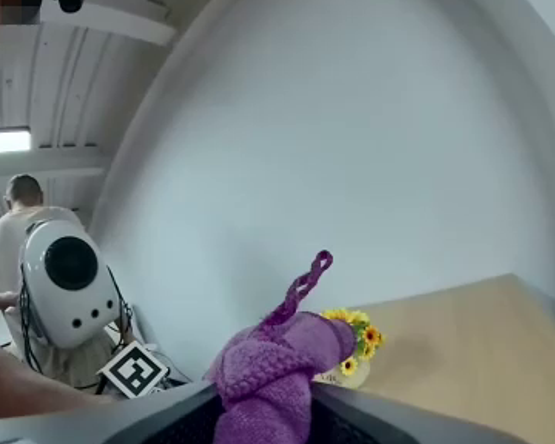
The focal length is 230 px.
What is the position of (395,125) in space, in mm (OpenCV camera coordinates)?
(424, -363, 805)

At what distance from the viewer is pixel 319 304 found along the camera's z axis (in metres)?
1.05

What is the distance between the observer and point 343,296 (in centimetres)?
97.7

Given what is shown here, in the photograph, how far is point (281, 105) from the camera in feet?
3.59

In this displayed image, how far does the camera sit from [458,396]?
0.26 metres

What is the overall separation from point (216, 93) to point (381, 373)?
1.55 meters

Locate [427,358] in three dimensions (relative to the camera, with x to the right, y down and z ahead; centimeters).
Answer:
(33.8, 28.4, 40.6)

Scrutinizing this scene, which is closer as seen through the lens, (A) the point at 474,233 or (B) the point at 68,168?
(A) the point at 474,233

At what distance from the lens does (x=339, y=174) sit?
3.133 feet

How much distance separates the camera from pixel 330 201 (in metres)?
0.99

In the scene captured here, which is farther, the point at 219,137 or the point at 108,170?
the point at 108,170

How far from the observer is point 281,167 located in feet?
3.68

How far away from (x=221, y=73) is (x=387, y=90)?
96.5 cm

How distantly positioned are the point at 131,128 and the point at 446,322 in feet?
7.93

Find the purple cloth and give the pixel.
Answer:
(269, 421)

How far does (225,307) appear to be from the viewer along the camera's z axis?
1.45m

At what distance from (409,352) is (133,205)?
2.34 meters

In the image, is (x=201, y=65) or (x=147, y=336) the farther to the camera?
(x=147, y=336)
